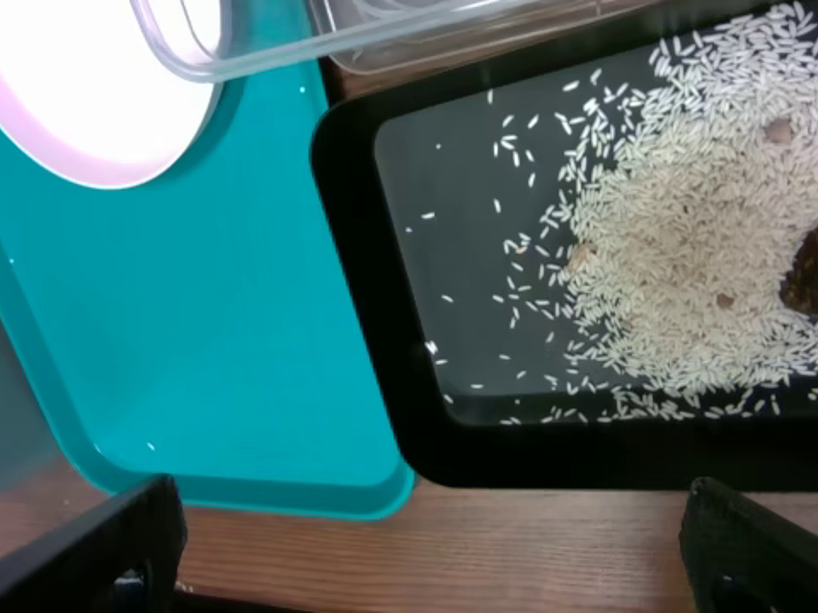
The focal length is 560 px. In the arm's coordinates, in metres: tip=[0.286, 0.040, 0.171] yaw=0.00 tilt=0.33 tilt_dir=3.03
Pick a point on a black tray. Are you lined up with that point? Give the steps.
Black tray: pixel (403, 159)
Spot straight below the gripper: (558, 240)
Offset right in the image: about -0.075 m
Offset up in the image: about 0.031 m
Image right, in the arm's axes = (cos(yaw), sin(yaw)) = (cos(0.00), sin(0.00)) = (1.000, 0.000)
Image up, in the arm's axes = (-sin(yaw), cos(yaw)) = (0.000, 1.000)
Move = offset right * image right + offset up * image up = -0.075 * (1.000, 0.000) + 0.031 * (0.000, 1.000) = (-0.075, 0.031) m
New position = tip + move = (0.286, 0.040) + (-0.075, 0.031) = (0.211, 0.071) m
Distance to move = sqrt((-0.075)^2 + 0.031^2) = 0.081 m
Lined up (within 0.02 m)? 0.081 >= 0.02, so no
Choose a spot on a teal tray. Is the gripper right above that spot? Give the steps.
Teal tray: pixel (167, 286)
Spot straight below the gripper: (558, 240)
Offset right in the image: about -0.237 m
Offset up in the image: about -0.055 m
Image right, in the arm's axes = (cos(yaw), sin(yaw)) = (cos(0.00), sin(0.00)) = (1.000, 0.000)
Image up, in the arm's axes = (-sin(yaw), cos(yaw)) = (0.000, 1.000)
Move = offset right * image right + offset up * image up = -0.237 * (1.000, 0.000) + (-0.055) * (0.000, 1.000) = (-0.237, -0.055) m
New position = tip + move = (0.286, 0.040) + (-0.237, -0.055) = (0.049, -0.015) m
Distance to move = sqrt((-0.237)^2 + (-0.055)^2) = 0.243 m
Lined up (within 0.02 m)? 0.243 >= 0.02, so no
